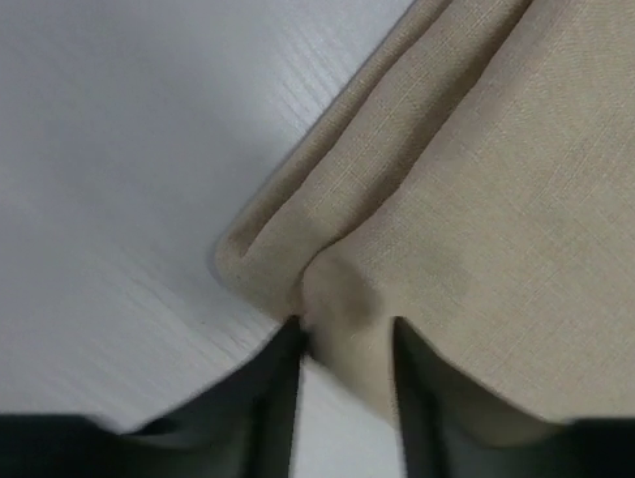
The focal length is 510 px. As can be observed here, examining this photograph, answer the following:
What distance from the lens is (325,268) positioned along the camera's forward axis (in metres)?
0.15

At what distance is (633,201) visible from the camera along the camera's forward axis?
0.17m

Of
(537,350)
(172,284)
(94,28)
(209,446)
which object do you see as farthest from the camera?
(537,350)

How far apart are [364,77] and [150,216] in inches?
2.87

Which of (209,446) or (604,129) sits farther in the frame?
(604,129)

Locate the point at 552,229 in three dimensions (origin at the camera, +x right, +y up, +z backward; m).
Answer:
(0.080, 0.003, -0.169)

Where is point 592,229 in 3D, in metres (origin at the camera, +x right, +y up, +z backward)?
(0.095, 0.004, -0.171)

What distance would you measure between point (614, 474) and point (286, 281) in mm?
131

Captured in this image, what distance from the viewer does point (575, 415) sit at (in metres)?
0.20

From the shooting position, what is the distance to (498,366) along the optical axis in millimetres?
183

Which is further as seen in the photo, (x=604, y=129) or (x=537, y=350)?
(x=537, y=350)

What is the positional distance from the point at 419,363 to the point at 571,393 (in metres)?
0.12

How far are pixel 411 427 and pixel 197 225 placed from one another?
0.09 metres

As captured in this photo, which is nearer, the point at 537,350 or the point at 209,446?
the point at 209,446

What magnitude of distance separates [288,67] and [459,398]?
0.10m

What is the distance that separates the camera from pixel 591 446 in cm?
3.1

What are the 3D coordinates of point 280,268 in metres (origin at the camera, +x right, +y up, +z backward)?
(-0.011, -0.009, -0.156)

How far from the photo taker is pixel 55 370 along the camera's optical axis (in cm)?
16.1

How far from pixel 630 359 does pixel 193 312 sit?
0.17 metres

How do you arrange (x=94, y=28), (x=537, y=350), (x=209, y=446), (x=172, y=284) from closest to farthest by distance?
(x=209, y=446)
(x=94, y=28)
(x=172, y=284)
(x=537, y=350)

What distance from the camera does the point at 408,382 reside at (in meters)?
0.10

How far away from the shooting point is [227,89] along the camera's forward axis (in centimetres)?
14.5

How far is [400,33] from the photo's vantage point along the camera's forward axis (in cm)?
14.6
